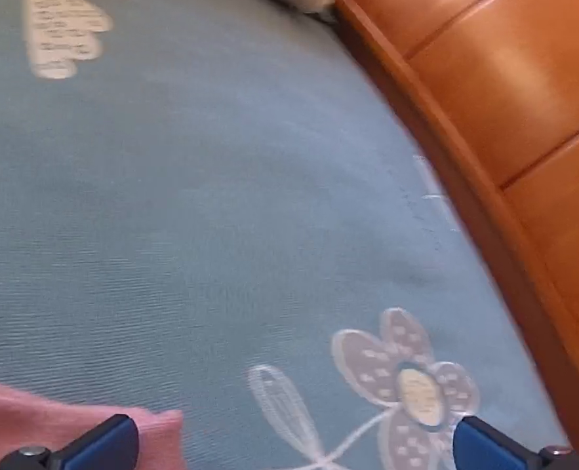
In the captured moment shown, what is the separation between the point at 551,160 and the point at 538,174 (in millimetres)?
28

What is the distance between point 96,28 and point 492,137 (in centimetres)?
52.4

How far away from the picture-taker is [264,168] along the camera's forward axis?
35.3 cm

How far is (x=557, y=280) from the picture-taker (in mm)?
554

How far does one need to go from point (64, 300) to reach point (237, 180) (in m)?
0.160

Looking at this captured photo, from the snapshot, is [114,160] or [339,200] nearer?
[114,160]

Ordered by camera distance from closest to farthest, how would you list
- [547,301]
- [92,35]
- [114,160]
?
[114,160], [92,35], [547,301]

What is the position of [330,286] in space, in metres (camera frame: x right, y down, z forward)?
(0.028, 0.034, 0.326)

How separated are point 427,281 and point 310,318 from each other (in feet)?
0.632

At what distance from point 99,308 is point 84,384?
35 mm

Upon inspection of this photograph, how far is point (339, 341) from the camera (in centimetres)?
29.6

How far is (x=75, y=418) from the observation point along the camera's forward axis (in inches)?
5.68

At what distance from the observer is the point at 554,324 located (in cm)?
53.5

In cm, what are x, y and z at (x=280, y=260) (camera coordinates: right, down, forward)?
(-0.6, 1.6, 30.1)

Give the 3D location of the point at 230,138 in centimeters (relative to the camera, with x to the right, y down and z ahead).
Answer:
(-4.2, -6.9, 34.2)

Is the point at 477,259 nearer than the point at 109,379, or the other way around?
the point at 109,379

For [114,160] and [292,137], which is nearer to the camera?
[114,160]

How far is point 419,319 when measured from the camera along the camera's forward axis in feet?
1.281

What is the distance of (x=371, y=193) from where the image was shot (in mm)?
464

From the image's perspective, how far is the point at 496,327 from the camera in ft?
1.661

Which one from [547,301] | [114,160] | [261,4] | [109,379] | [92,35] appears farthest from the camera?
[261,4]

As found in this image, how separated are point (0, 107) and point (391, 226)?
34.8cm

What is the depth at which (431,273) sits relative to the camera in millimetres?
462
